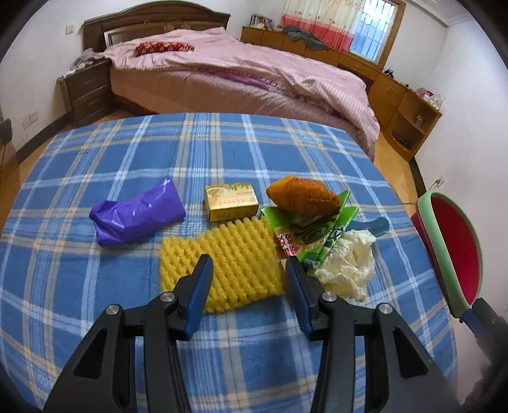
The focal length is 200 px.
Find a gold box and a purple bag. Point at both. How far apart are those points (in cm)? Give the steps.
Gold box: pixel (230, 202), depth ≈ 15.2 cm
Purple bag: pixel (137, 218), depth ≈ 12.4 cm
Difference across the image ≈ 6.8 cm
Depth difference = 15.2 - 12.4 = 2.8 cm
Total distance = √(difference across the image² + depth difference²) = √(6.8² + 2.8²) = 7.4 cm
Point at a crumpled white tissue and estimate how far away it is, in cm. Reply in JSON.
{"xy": [348, 264], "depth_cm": 10.7}
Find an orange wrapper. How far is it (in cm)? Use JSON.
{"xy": [303, 195], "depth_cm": 13.4}
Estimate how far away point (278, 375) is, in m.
0.093
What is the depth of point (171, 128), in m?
0.232
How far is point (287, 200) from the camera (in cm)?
14.5
